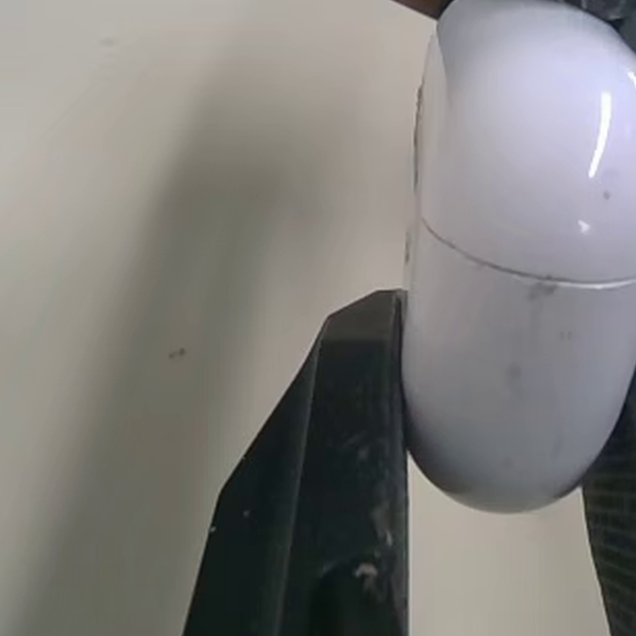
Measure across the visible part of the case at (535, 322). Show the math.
Actual span ≈ 4.4 cm
Opposite edges: (521, 511), (561, 2)
Apparent span = √((561 − 521)² + (511 − 2)²) = 511 px
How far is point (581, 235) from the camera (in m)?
0.060
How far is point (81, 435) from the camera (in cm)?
17.1
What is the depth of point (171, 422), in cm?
18.3
